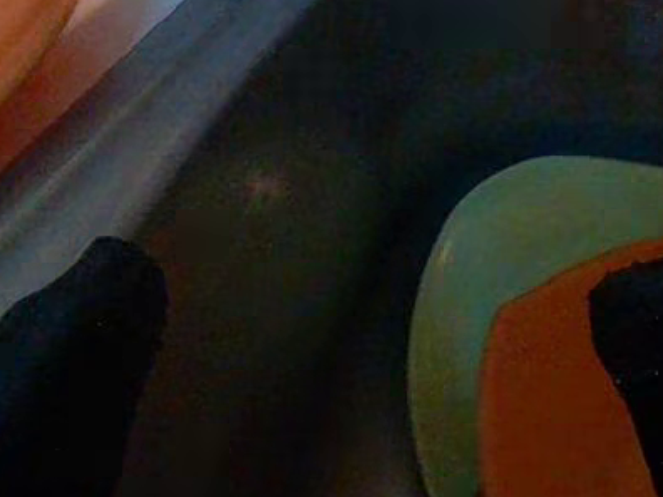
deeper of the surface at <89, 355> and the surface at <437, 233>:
the surface at <437, 233>
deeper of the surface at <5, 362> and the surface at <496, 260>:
the surface at <496, 260>
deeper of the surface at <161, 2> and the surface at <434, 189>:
the surface at <434, 189>
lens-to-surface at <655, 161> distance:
31.1 centimeters
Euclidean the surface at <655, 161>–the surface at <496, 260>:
9.7 centimeters
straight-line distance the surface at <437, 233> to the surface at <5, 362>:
24.2 centimeters
